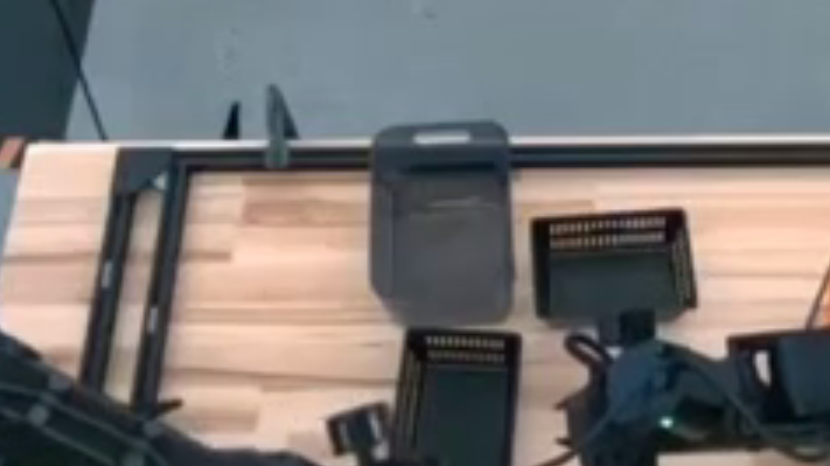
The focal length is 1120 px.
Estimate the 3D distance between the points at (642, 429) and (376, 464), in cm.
21.6
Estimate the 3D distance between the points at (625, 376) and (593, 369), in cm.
11.9
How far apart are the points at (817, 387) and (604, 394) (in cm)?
16.2
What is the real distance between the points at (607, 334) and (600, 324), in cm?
1.1
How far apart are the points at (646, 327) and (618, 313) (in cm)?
3.1
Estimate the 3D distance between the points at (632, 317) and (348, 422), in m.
0.24
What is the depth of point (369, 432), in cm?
87.7
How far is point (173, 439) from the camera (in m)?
0.70
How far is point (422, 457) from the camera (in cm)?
82.9
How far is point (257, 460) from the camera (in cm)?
72.3
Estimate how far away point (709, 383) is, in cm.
75.7
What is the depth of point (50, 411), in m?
0.67
